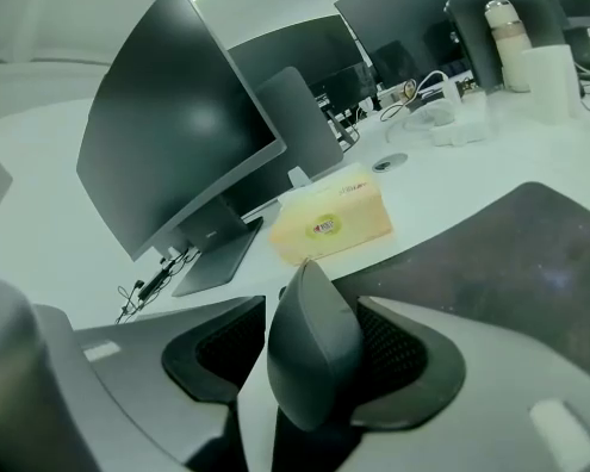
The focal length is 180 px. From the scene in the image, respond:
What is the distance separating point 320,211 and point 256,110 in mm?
136

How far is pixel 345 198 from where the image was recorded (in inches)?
6.00

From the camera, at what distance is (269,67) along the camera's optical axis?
1.326ft

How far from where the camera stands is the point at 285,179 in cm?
41.3

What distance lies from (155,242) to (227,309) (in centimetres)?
37.7

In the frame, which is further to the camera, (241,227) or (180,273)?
(180,273)

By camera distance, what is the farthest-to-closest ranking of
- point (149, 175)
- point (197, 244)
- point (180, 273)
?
point (180, 273)
point (197, 244)
point (149, 175)

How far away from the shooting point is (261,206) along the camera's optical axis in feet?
1.575

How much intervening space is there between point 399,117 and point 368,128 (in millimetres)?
123

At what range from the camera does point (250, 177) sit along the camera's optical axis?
0.421 metres

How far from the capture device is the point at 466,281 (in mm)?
88

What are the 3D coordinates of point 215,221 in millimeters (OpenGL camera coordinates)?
(-169, 29, -364)

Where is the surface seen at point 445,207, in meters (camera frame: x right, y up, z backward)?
(0.143, 0.023, -0.138)

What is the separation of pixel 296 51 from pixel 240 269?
0.651 m

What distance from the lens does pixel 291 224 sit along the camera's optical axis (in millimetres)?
173

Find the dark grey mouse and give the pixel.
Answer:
(309, 362)

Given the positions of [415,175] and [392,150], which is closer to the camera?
[415,175]

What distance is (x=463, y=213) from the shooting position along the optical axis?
4.70 inches
